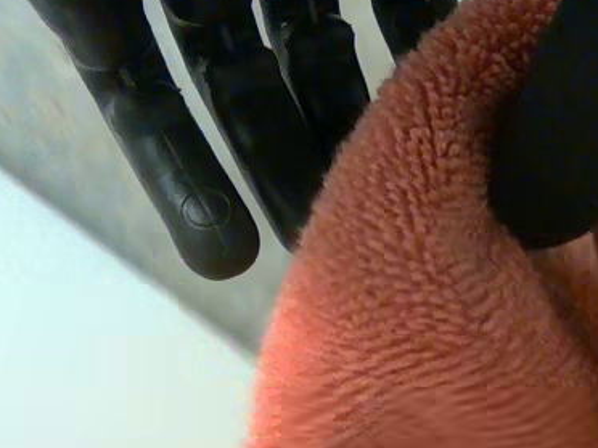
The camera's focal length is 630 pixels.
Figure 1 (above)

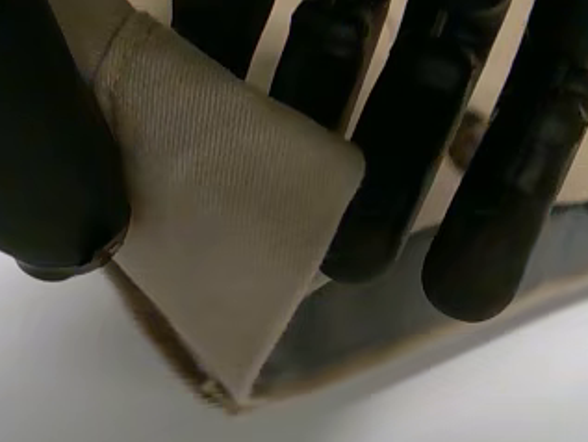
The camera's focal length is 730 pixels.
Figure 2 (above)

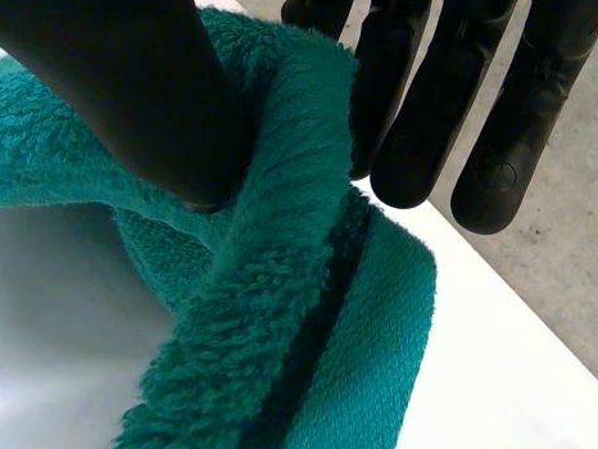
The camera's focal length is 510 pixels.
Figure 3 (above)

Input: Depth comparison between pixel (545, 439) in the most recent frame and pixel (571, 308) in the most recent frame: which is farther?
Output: pixel (571, 308) in the most recent frame
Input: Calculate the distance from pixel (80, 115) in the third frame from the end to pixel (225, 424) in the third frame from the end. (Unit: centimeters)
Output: 27.5cm
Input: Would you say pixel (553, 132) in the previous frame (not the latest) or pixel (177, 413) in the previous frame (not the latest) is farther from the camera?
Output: pixel (177, 413) in the previous frame (not the latest)
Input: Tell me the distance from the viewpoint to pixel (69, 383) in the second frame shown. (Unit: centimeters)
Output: 18.0cm
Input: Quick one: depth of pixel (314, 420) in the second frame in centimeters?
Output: 19.7cm
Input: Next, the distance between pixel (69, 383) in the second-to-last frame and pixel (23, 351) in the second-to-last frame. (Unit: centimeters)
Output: 1.4cm
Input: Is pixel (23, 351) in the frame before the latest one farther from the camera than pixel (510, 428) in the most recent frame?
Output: no
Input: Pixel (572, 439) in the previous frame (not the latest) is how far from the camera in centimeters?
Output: 22.3cm
